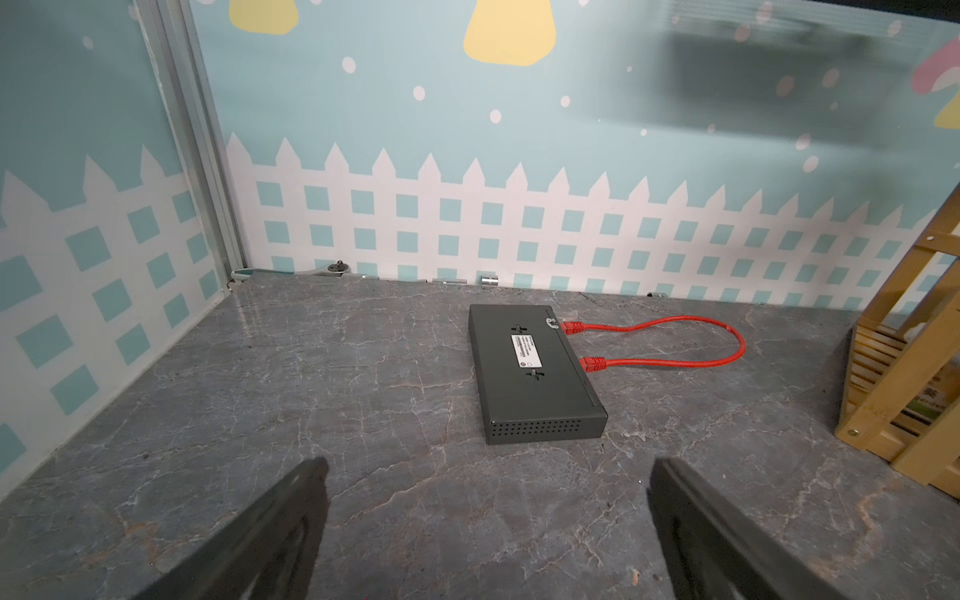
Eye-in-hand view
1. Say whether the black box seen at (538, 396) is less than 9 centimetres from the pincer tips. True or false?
False.
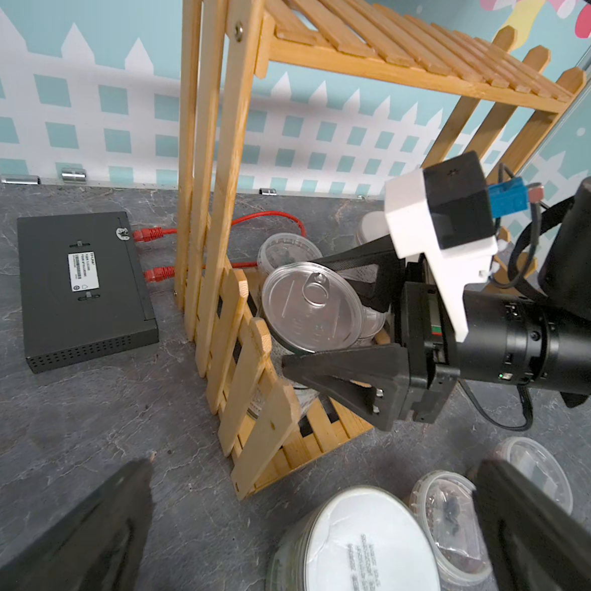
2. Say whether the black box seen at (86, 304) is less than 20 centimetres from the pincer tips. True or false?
False.
